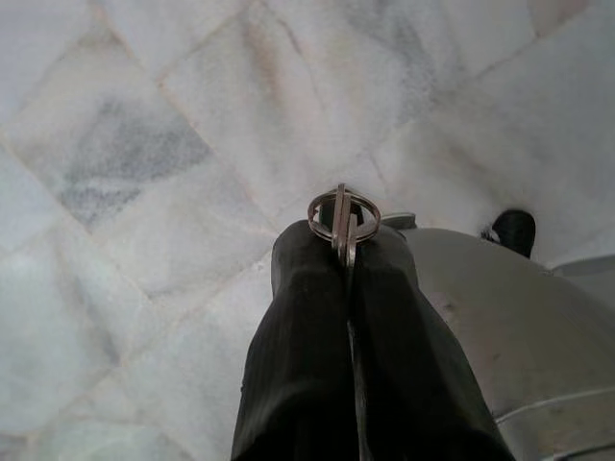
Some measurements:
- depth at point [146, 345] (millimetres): 672
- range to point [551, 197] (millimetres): 605
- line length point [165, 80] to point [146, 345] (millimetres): 448
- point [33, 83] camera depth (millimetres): 597
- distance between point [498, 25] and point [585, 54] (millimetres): 140
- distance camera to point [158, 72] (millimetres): 588
